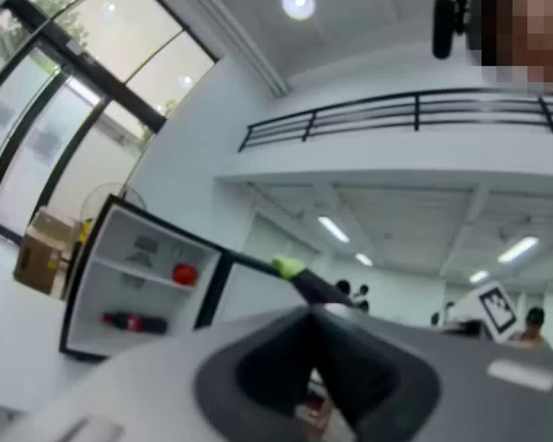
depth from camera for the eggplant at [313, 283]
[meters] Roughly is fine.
Looks like 0.20 m.

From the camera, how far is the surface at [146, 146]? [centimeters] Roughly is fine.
Close to 296 cm.

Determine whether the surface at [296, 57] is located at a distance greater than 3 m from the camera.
yes

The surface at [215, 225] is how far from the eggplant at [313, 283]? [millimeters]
roughly 3641 mm

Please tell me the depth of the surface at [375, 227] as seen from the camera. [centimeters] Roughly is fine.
Roughly 359 cm from the viewpoint.

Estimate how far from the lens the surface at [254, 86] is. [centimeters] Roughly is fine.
Close to 389 cm.

